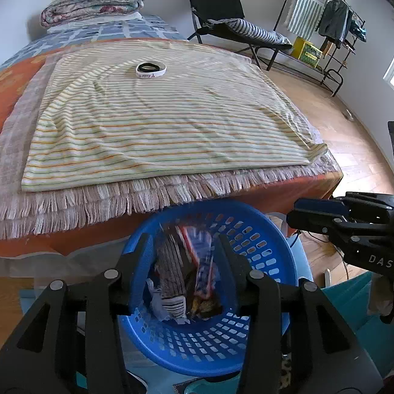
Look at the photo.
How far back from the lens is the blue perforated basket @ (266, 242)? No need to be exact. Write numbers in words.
twenty-eight centimetres
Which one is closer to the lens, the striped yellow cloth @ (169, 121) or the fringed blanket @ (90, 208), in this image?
the fringed blanket
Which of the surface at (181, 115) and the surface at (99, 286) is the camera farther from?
the surface at (181, 115)
